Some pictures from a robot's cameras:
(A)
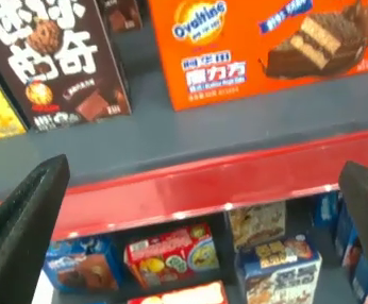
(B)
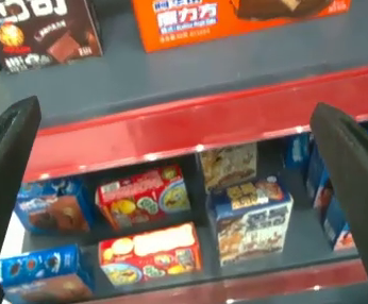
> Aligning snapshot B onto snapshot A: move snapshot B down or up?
down
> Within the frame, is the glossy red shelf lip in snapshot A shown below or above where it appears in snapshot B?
below
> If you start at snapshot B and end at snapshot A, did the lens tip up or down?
up
